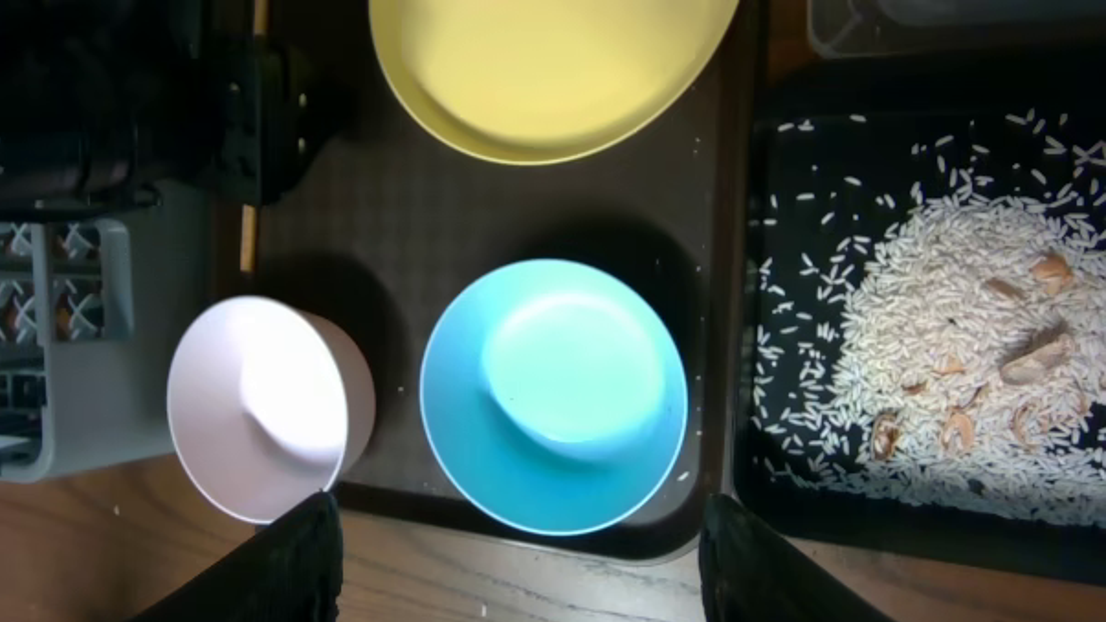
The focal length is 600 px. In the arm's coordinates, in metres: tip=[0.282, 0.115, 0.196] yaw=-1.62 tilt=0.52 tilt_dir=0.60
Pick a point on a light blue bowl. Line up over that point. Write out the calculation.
Light blue bowl: at (553, 377)
Where the gripper would land: (651, 394)
Error right in the picture ≈ -0.048 m
Error up in the picture ≈ 0.006 m
Picture right, in the arm's axes = (cos(yaw), sin(yaw)) = (cos(-1.62), sin(-1.62)) = (-0.049, -0.999)
Picture up, in the arm's axes = (-sin(yaw), cos(yaw)) = (0.999, -0.049)
Move = error right × picture right + error up × picture up = -0.048 × (-0.049, -0.999) + 0.006 × (0.999, -0.049) = (0.008, 0.048) m
Goal = tip + move = (0.282, 0.115) + (0.008, 0.048) = (0.290, 0.163) m
Distance to move = √(0.008² + 0.048²) = 0.049 m
Lined up already (within 0.02 m)? 0.049 ≥ 0.02, so no
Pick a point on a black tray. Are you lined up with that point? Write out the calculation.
Black tray: at (406, 217)
Where the gripper would land: (651, 394)
Error right in the picture ≈ -0.134 m
Error up in the picture ≈ 0.090 m
Picture right, in the arm's axes = (cos(yaw), sin(yaw)) = (cos(-1.62), sin(-1.62)) = (-0.049, -0.999)
Picture up, in the arm's axes = (-sin(yaw), cos(yaw)) = (0.999, -0.049)
Move = error right × picture right + error up × picture up = -0.134 × (-0.049, -0.999) + 0.090 × (0.999, -0.049) = (0.096, 0.129) m
Goal = tip + move = (0.282, 0.115) + (0.096, 0.129) = (0.378, 0.244) m
Distance to move = √(0.096² + 0.129²) = 0.161 m
Lined up (within 0.02 m)? 0.161 ≥ 0.02, so no
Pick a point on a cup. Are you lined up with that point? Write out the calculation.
Cup: at (272, 397)
Where the gripper would land: (651, 394)
Error right in the picture ≈ -0.227 m
Error up in the picture ≈ -0.015 m
Picture right, in the arm's axes = (cos(yaw), sin(yaw)) = (cos(-1.62), sin(-1.62)) = (-0.049, -0.999)
Picture up, in the arm's axes = (-sin(yaw), cos(yaw)) = (0.999, -0.049)
Move = error right × picture right + error up × picture up = -0.227 × (-0.049, -0.999) + (-0.015) × (0.999, -0.049) = (-0.004, 0.228) m
Goal = tip + move = (0.282, 0.115) + (-0.004, 0.228) = (0.278, 0.343) m
Distance to move = √((-0.004)² + 0.228²) = 0.228 m
Lined up (within 0.02 m)? 0.228 ≥ 0.02, so no
